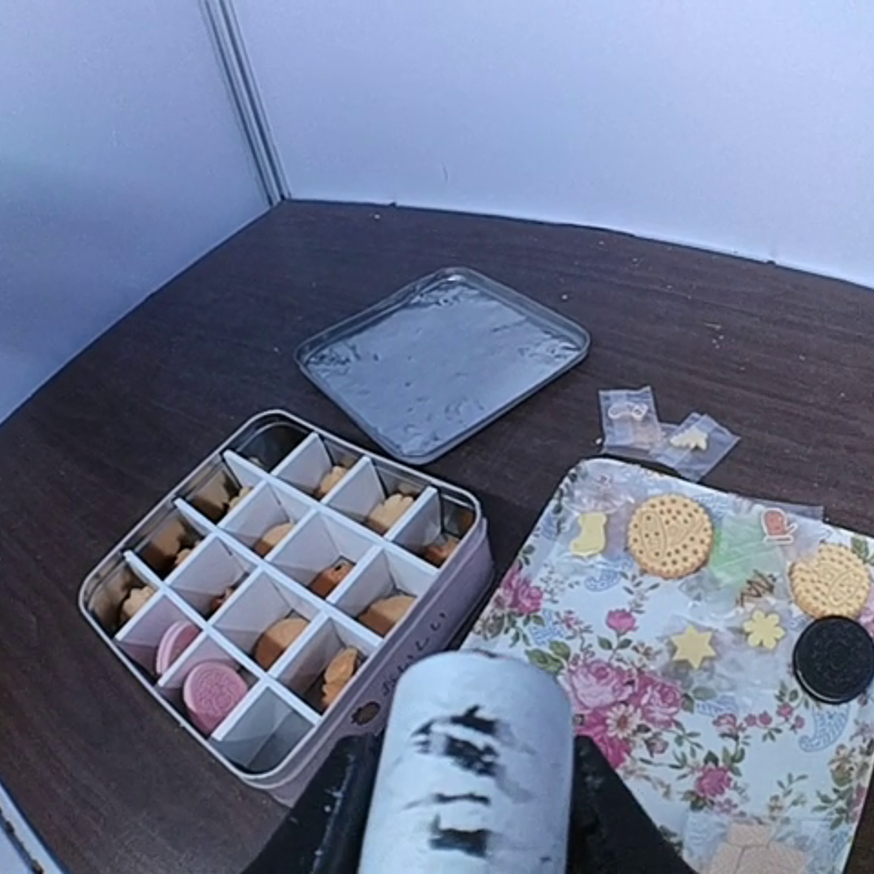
If the pink cookie near (215, 687) slid straight toward the gripper, which way would it move across this image, right or left?

right

Turn the photo upside down with a half-turn. Is the pink cookie near (215, 687) then to the right or left of the white cylinder near (474, 782)?

right

If a radar at the camera scanned the scene, which of the pink cookie near (215, 687) or the white cylinder near (474, 782) would give the shorter echo delay?

the white cylinder

If you nudge a selection box from the golden cookie near (672, 532) to the white cylinder near (474, 782) on this image using arrow keys, do you press left or right?

left

If the image were rotated 180 degrees, which side would the floral tray near (749, 772) be on, right or left?

left

